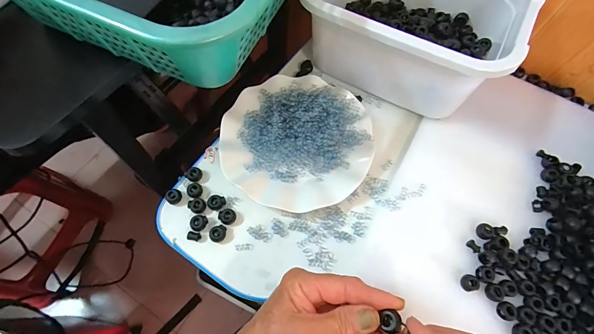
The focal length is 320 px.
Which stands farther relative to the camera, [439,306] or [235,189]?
[235,189]

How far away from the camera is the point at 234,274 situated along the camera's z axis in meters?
0.337

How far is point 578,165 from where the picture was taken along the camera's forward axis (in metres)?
0.395

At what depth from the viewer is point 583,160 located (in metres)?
0.399

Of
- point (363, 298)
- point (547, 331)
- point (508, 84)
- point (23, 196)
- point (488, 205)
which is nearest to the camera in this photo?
point (363, 298)

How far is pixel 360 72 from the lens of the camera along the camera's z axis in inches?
16.07

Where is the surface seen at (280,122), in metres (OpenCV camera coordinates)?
(-0.020, -0.054, 0.386)

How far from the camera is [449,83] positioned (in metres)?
0.350

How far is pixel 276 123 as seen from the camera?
386mm

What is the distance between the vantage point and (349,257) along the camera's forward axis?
1.152 feet

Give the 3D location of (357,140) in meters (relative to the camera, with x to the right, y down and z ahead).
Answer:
(0.075, -0.033, 0.392)

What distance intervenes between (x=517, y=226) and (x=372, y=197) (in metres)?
0.167

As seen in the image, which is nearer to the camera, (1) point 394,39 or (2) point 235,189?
(1) point 394,39

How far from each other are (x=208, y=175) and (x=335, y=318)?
0.225 meters

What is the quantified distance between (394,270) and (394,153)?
0.146 m

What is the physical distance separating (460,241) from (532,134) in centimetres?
19.2

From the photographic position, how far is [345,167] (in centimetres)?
38.3

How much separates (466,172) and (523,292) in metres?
0.141

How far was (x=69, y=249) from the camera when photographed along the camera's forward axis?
888 millimetres

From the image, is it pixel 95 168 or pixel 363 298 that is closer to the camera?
pixel 363 298

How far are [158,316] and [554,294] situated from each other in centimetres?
94.4

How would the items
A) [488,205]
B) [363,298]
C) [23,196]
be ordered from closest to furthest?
[363,298]
[488,205]
[23,196]

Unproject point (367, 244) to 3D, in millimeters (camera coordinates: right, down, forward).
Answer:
(79, 87, 355)
